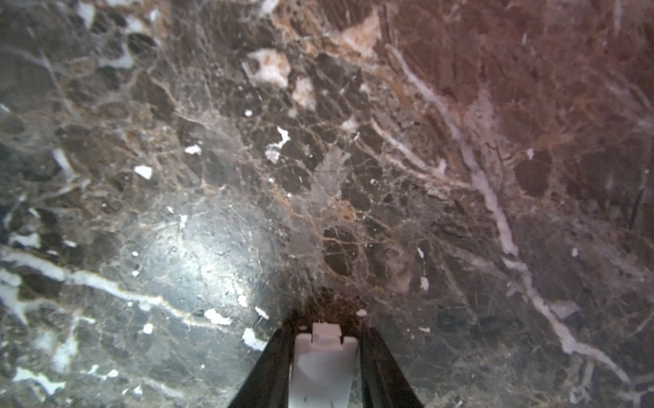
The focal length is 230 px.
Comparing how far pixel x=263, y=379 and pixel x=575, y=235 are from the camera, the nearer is pixel x=263, y=379.
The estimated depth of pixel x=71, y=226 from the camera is 8.8 centimeters.
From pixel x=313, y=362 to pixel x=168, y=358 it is 6.2 centimeters.
